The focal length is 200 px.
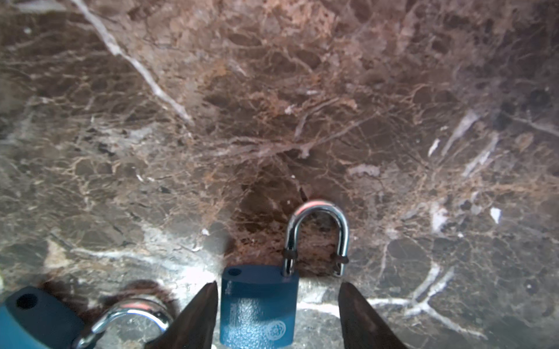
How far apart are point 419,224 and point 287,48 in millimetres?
105

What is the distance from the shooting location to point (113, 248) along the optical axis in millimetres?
102

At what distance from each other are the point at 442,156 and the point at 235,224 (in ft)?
0.35

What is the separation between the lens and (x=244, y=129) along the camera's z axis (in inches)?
3.70

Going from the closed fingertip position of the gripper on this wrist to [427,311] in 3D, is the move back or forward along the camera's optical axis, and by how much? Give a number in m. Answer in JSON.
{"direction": "forward", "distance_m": 0.018}

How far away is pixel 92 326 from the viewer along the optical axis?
9.8 centimetres

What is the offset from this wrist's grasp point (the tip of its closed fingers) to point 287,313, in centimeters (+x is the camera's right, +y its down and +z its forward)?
(0.6, 1.0, 0.0)

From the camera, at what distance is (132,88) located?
0.09 m

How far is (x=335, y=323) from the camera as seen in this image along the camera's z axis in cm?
11.2

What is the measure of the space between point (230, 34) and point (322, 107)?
0.168 feet

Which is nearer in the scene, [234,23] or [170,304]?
[234,23]

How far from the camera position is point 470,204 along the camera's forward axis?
0.10 meters

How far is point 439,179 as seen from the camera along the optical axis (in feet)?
0.33

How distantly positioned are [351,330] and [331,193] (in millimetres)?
53

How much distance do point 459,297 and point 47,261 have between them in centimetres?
22.5

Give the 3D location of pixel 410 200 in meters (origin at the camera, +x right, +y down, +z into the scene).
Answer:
(0.069, 0.010, 0.101)

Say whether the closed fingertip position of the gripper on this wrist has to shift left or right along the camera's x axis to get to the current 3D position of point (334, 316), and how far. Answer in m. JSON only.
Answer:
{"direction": "right", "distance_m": 0.033}

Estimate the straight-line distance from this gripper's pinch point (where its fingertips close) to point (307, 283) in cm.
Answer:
2.2

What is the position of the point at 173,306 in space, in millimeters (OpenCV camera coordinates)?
(-57, 65, 108)

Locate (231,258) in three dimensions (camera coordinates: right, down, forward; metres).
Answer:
(-0.024, 0.039, 0.104)

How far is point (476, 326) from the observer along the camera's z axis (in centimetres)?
11.4

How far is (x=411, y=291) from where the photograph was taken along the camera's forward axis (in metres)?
0.11

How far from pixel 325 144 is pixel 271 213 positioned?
4.2 cm
